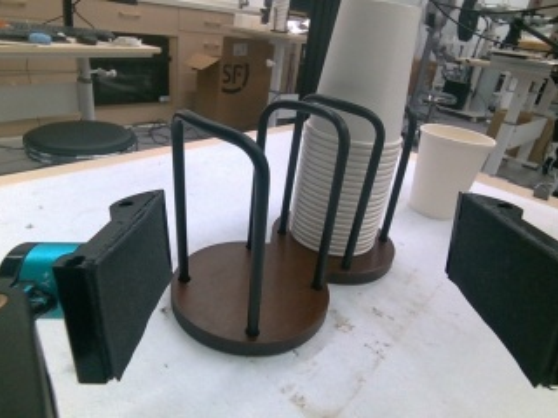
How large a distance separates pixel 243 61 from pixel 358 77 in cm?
255.8

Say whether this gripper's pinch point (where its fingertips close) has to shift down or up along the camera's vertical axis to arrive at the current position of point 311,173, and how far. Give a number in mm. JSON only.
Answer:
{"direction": "up", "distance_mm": 35}

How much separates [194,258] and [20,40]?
55.78 inches

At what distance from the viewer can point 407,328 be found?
257 millimetres

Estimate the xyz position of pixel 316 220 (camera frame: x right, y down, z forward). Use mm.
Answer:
(29, 9, 298)

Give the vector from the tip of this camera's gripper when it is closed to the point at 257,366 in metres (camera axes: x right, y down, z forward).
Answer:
(-0.021, 0.082, 0.100)

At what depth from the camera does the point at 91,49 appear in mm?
1409

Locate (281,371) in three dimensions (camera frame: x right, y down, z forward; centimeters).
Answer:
(0.1, 9.2, 21.2)

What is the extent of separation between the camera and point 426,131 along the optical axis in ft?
1.336

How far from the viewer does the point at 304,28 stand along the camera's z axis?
2524mm

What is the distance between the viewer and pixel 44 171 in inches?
15.98

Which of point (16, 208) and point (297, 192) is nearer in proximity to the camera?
point (297, 192)

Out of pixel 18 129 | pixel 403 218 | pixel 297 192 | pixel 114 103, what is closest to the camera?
pixel 297 192

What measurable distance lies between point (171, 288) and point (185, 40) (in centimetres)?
289.1

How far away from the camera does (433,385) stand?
21.7 cm

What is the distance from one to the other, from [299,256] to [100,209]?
19.2cm

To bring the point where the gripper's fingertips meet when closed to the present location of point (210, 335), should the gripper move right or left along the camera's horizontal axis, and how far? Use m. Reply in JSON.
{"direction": "left", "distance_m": 0.048}

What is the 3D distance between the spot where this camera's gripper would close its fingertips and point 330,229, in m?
0.135

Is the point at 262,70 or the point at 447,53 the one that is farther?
the point at 447,53

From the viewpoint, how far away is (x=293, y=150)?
294 millimetres

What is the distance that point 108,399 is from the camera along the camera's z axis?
7.26 inches

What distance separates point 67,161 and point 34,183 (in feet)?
2.480

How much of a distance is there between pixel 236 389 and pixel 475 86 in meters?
5.237

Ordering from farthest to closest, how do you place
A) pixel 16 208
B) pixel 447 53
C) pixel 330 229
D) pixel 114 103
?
pixel 447 53 > pixel 114 103 > pixel 16 208 > pixel 330 229

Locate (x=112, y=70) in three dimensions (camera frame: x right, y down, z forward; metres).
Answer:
(-1.105, -0.921, 2.491)

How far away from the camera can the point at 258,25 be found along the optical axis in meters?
2.576

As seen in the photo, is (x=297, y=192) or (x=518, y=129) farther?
(x=518, y=129)
